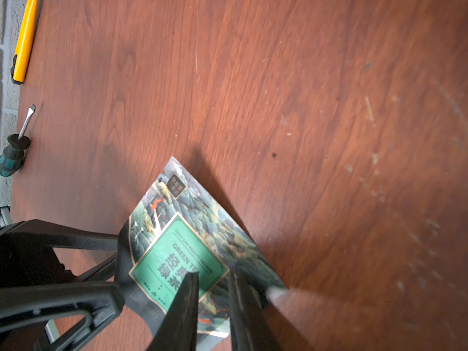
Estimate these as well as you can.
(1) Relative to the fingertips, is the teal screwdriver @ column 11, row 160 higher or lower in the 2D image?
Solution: The teal screwdriver @ column 11, row 160 is higher in the 2D image.
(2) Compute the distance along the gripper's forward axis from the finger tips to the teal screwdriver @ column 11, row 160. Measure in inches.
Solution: 9.3 in from the fingertips.
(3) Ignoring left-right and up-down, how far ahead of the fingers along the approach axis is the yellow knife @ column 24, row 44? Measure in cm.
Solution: The yellow knife @ column 24, row 44 is 29.0 cm ahead.
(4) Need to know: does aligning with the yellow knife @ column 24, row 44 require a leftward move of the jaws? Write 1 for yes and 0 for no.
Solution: 1
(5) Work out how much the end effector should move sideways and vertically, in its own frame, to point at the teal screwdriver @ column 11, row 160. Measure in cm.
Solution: Go 34.1 cm to the left and 4.2 cm down.
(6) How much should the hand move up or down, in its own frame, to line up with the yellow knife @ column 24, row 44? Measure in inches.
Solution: For the arm to point straight at the yellow knife @ column 24, row 44, its up/down shift in gripper coordinates is 4.6 in up.
